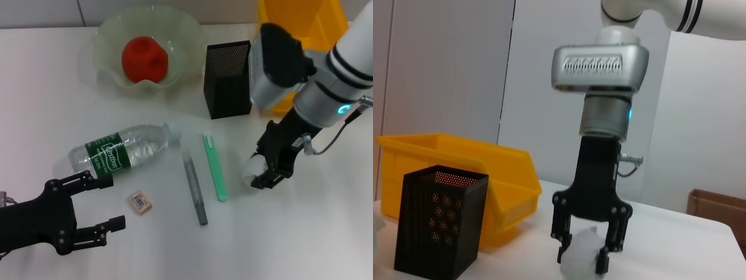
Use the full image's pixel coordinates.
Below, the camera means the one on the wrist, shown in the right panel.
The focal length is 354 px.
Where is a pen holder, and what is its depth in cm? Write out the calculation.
Position in the image: (437, 221)
Edges: (399, 217), (480, 228)
Size in the image = √((480 - 399)² + (228 - 217)²) = 82 px
Actual size ≈ 9.6 cm
Distance from the camera = focal length · actual size / size in the image = 354 · 9.6 / 82 = 41.4 cm
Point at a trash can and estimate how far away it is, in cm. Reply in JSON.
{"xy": [472, 169], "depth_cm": 47.3}
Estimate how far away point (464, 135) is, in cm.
82.6
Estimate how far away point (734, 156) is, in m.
2.569
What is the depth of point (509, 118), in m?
0.972
